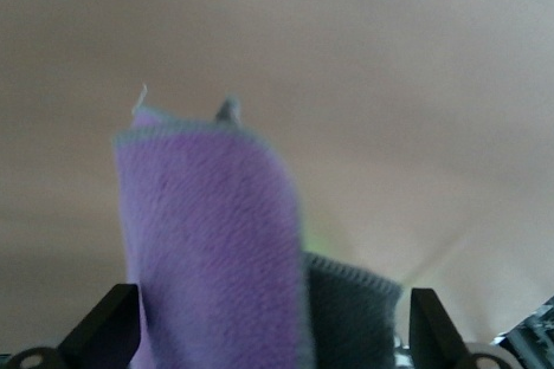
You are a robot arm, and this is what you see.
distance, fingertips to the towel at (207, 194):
5.8 centimetres
